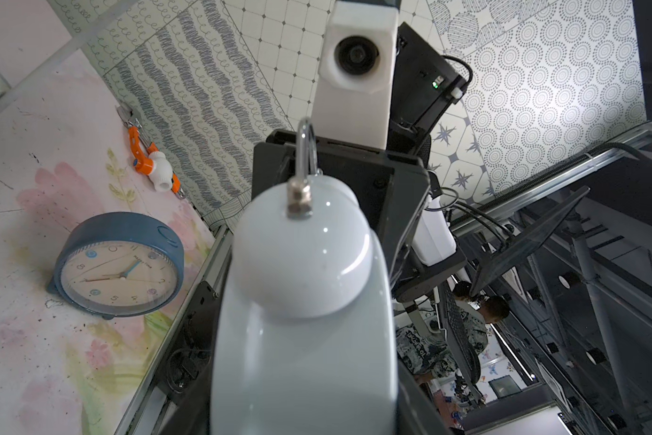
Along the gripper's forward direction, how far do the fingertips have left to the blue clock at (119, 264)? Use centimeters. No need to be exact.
21 centimeters
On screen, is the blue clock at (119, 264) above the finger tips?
yes
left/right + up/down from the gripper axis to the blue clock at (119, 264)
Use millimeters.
left: 197 millimeters, down: 122 millimeters
